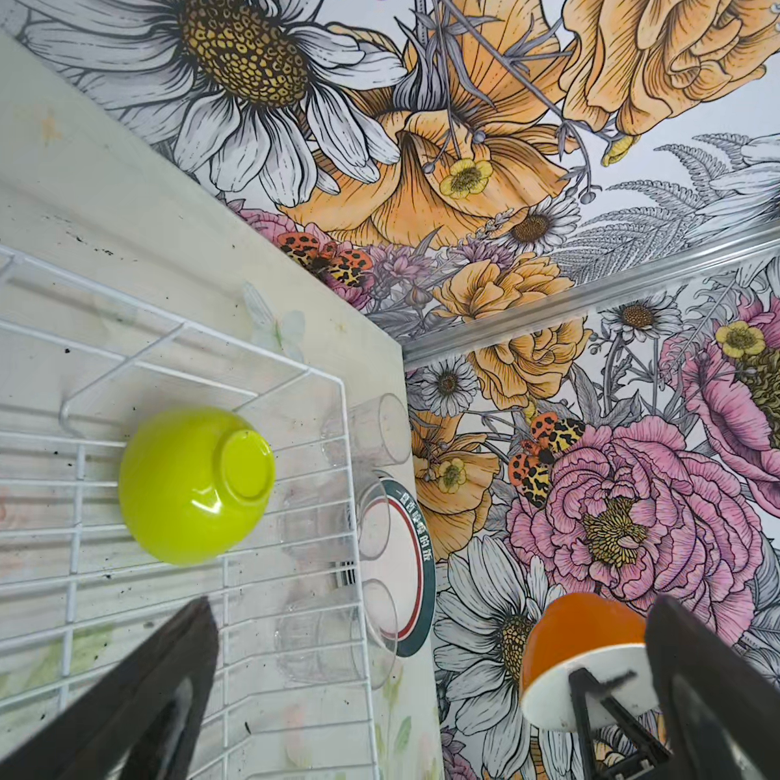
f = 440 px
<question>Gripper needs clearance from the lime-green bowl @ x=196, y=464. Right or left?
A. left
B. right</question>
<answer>B. right</answer>
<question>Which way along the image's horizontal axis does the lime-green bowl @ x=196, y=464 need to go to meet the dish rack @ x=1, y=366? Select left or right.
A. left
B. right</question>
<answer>A. left</answer>
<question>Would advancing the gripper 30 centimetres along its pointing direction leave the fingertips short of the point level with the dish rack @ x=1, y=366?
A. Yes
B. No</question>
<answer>B. No</answer>
